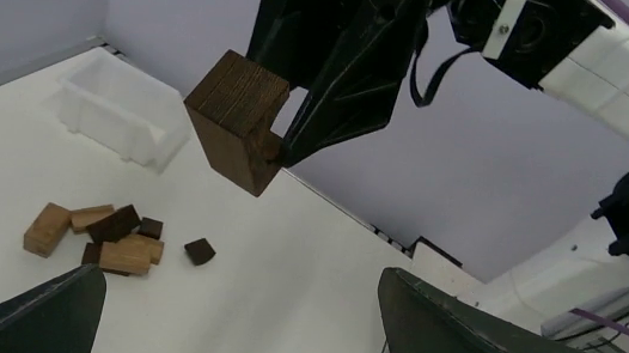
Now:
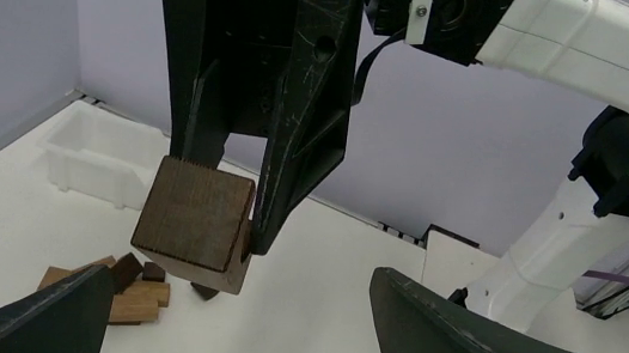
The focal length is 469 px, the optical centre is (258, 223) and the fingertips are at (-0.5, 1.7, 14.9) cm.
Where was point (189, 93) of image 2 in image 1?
[268, 27]
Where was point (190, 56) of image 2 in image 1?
out of view
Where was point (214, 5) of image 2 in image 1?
out of view
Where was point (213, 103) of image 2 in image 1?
[284, 46]
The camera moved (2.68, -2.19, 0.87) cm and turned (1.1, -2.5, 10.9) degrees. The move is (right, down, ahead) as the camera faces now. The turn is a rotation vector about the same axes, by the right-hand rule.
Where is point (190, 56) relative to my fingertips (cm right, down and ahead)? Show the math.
In image 1: out of view, so can't triangulate
Estimated depth: about 18.2 cm
Right of the camera = (x - centre x) * depth / focal length = (190 - 258) * 18.2 / 469 = -2.6 cm
Down from the camera = (y - centre y) * depth / focal length = (56 - 223) * 18.2 / 469 = -6.5 cm
Offset = (right, down, depth) - fingertips = (-2.6, -6.5, 18.2) - (-0.5, 1.7, 14.9) = (-2.1, -8.2, 3.3) cm
Would the fingertips close on that exact spot? no
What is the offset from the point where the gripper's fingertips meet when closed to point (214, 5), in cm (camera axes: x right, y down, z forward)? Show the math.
In image 1: out of view, so can't triangulate
Estimated depth: about 18.5 cm
Right of the camera = (x - centre x) * depth / focal length = (214 - 258) * 18.5 / 469 = -1.7 cm
Down from the camera = (y - centre y) * depth / focal length = (5 - 223) * 18.5 / 469 = -8.6 cm
Offset = (right, down, depth) - fingertips = (-1.7, -8.6, 18.5) - (-0.5, 1.7, 14.9) = (-1.2, -10.3, 3.6) cm
Would the fingertips close on that exact spot? no
